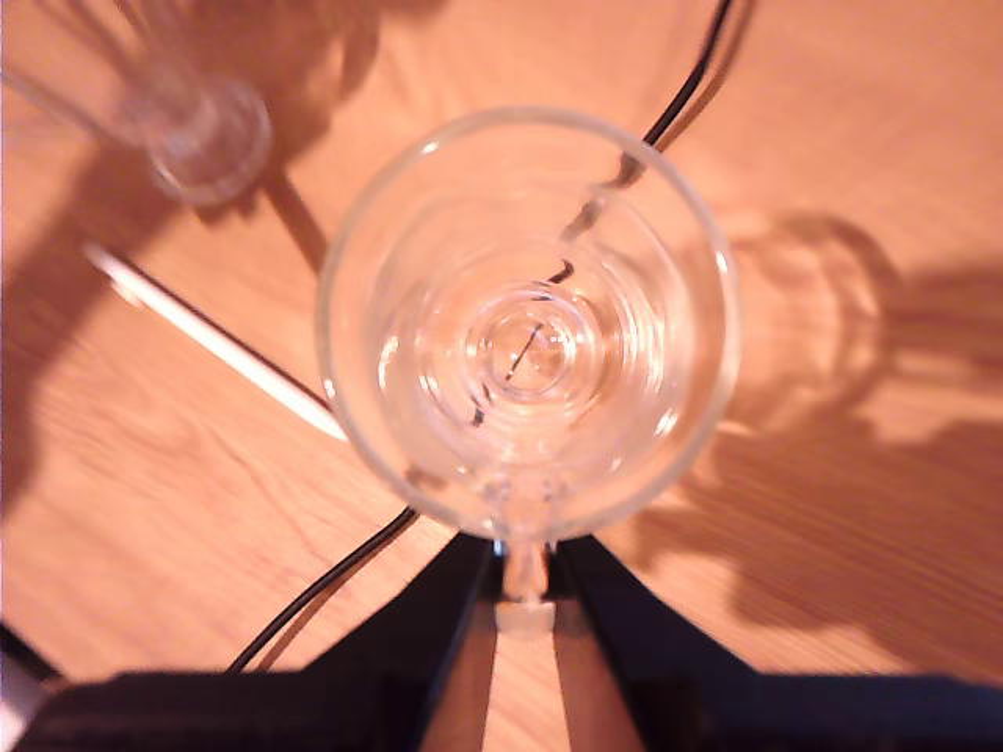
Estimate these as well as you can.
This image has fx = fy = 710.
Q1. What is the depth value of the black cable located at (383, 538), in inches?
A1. 10.2

